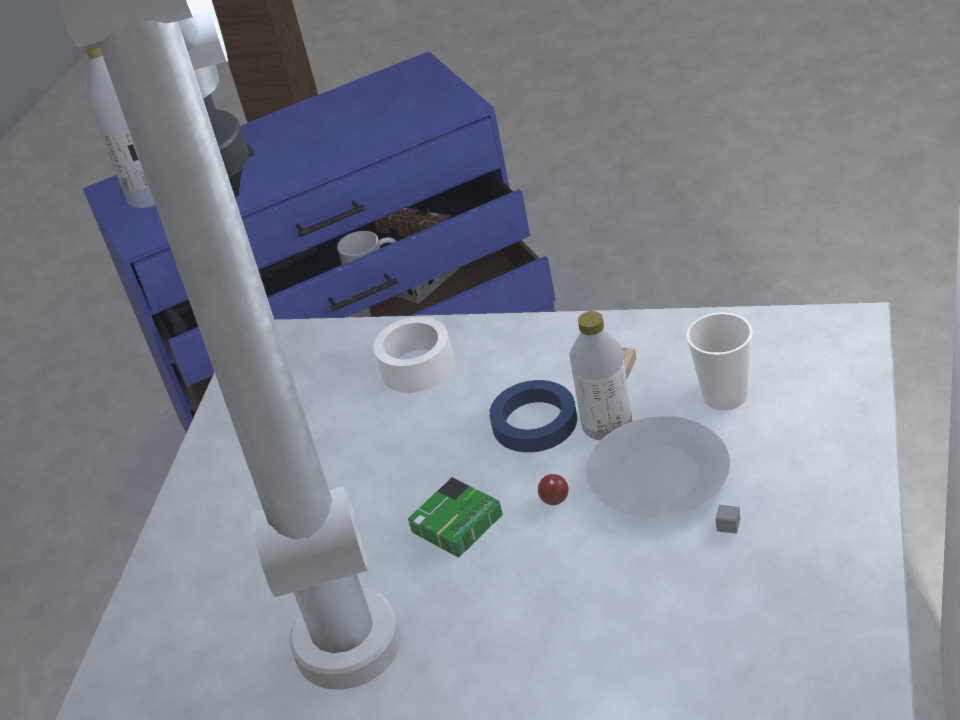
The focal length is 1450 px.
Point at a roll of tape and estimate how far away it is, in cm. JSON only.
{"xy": [537, 435], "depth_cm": 180.5}
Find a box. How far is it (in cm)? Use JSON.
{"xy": [455, 517], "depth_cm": 171.9}
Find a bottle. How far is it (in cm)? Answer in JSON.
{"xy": [599, 378], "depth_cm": 174.5}
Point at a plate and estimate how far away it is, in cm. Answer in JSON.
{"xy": [658, 466], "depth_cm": 175.5}
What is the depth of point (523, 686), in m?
1.547
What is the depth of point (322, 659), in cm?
157.7
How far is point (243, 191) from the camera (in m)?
2.671
